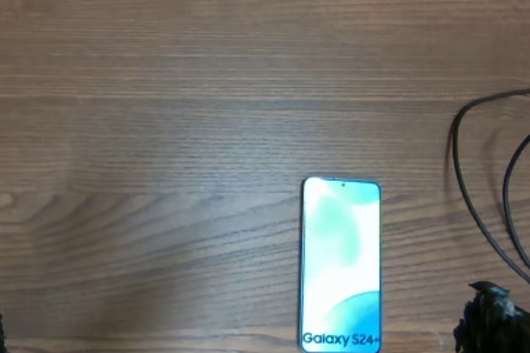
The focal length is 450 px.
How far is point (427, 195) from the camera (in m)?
0.440
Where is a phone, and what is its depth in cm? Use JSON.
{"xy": [338, 328], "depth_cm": 40.1}
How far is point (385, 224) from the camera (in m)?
0.430
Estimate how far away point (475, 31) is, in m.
0.476
